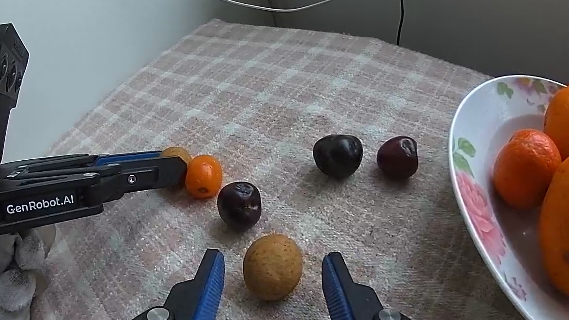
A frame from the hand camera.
Left/right direction to push the small orange fruit at (518, 172) to the tiny orange fruit at (204, 169): left.
the way the white flowered plate at (502, 106) has to move sideways to be horizontally centred in the shot: left.
In image terms, the vertical direction the white flowered plate at (502, 106) must move to reach the tiny orange fruit at (204, 169) is down.
toward the small orange fruit at (518, 172), the camera-relative depth direction for the tiny orange fruit at (204, 169): closer
